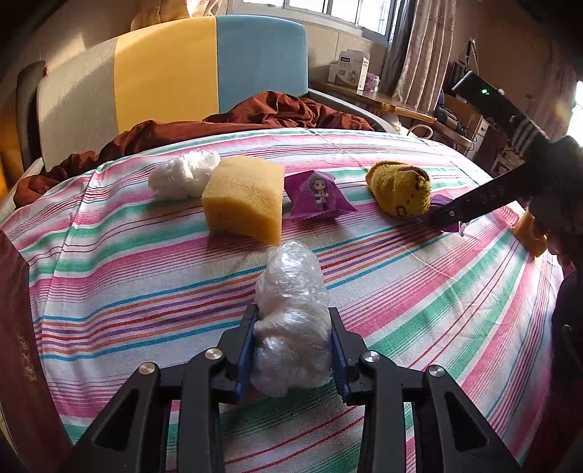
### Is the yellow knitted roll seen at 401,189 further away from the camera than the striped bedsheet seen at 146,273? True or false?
True

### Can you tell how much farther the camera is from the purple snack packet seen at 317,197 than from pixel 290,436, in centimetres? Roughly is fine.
9

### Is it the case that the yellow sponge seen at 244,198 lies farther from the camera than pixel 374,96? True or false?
False

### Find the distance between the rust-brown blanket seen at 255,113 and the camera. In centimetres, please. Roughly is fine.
41

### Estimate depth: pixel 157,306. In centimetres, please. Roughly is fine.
11

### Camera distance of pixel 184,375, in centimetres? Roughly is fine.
6

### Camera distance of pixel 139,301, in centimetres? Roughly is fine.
11

